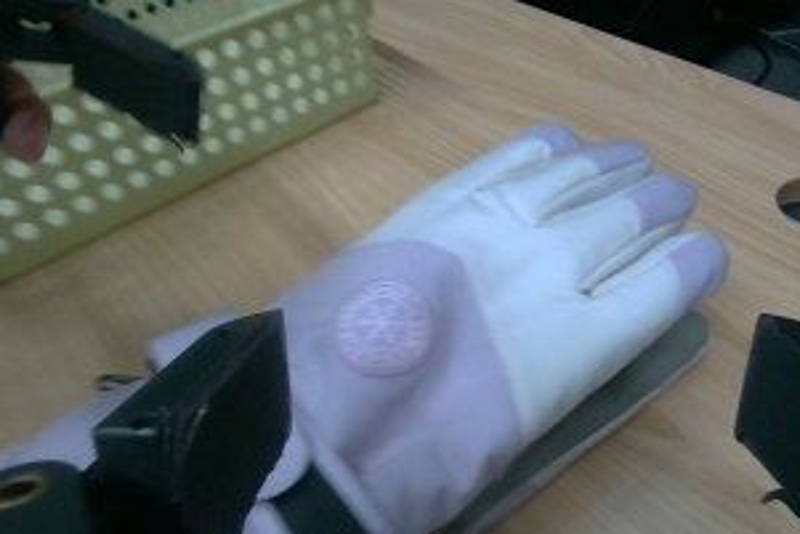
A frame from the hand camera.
<question>Jaw opening for the round embossed white badge located at [384, 336]? No need to be exact.</question>
<answer>0.03 m</answer>
<question>How far back from the lens is the round embossed white badge located at [384, 336]?
(a) 0.16 m
(b) 0.30 m</question>
<answer>a</answer>
<question>Which object, the glove located at [500, 298] or the perforated green basket located at [280, 49], has more distance to the camera?
(a) the glove
(b) the perforated green basket</question>
<answer>b</answer>
